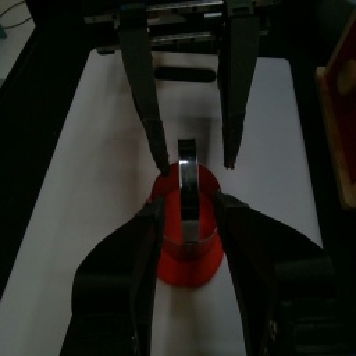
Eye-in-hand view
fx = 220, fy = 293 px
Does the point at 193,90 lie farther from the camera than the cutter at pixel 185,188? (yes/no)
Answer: yes
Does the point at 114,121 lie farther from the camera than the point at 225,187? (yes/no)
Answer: yes
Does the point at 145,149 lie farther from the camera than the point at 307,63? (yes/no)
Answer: no
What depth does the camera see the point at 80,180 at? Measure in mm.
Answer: roughly 232 mm
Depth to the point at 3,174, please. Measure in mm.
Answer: roughly 235 mm
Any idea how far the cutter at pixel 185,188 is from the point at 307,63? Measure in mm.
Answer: roughly 264 mm
